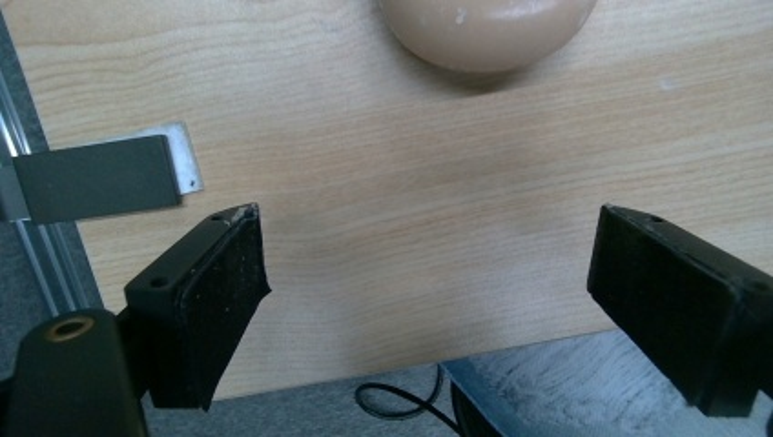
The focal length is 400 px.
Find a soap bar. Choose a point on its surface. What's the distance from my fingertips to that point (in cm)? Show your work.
Where the fingertips would meet: pixel (422, 241), depth ≈ 11.2 cm
Soap bar: pixel (487, 28), depth ≈ 8.5 cm
Ahead = object depth - fingertip depth = 8.5 - 11.2 = -2.7 cm
Right of the fingertips ≈ 1.2 cm
Down from the fingertips ≈ -4.8 cm
Distance = sqrt(ahead^2 + right^2 + down^2) = sqrt((-2.7)^2 + 1.2^2 + (-4.8)^2) = 5.6 cm
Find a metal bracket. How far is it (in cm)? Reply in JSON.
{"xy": [99, 173], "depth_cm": 11.2}
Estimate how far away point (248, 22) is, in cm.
10.7
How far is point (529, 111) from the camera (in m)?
0.111
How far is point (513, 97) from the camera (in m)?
0.110
